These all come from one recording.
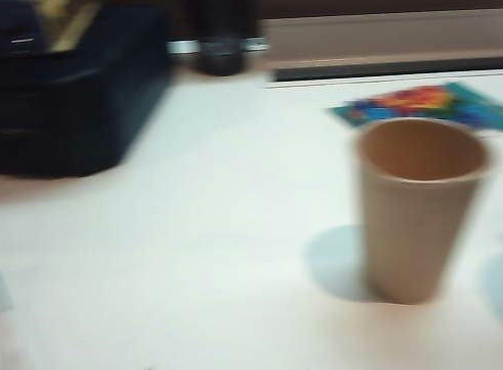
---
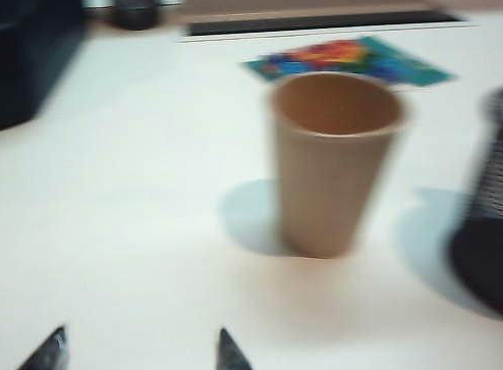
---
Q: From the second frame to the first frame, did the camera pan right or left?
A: left
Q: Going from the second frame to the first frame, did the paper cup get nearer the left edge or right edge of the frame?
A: right edge
